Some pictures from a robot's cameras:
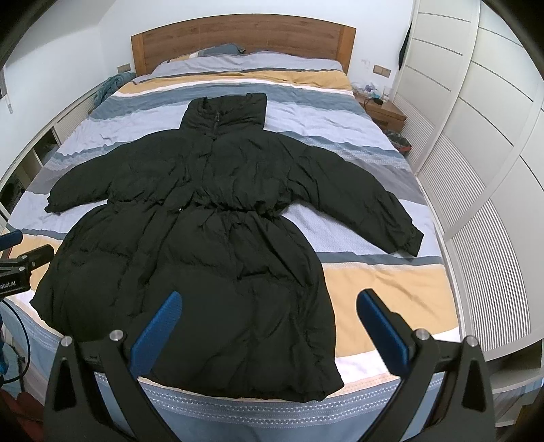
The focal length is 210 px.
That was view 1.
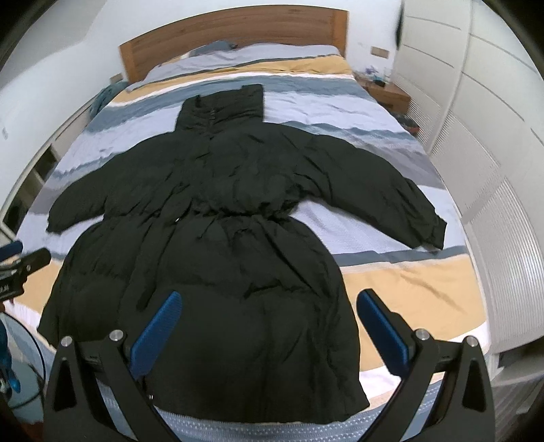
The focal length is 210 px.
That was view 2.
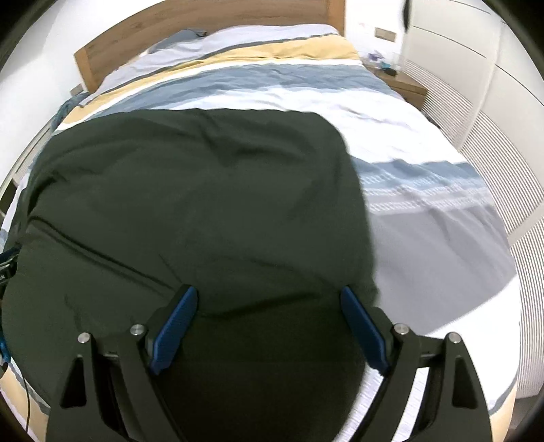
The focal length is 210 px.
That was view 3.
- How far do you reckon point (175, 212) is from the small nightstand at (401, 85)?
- 130.6 centimetres
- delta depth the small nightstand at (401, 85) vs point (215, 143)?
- 60.0 centimetres
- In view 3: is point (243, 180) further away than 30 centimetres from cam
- no
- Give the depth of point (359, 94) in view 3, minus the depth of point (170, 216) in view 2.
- 7.4 centimetres
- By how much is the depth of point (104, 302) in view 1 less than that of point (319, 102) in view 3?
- 16.0 centimetres
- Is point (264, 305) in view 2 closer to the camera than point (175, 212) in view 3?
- no
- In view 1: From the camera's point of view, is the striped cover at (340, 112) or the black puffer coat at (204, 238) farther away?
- the striped cover
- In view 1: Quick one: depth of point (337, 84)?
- 104.1 centimetres
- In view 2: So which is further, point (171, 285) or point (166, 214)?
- point (166, 214)
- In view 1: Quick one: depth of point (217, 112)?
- 59.3 centimetres
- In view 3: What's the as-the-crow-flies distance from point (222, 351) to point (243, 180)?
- 13.0 centimetres
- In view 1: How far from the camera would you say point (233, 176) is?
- 41.3 centimetres
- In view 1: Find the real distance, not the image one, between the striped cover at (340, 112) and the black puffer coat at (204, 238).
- 86.7 centimetres
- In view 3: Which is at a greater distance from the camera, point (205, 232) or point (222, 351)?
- point (205, 232)
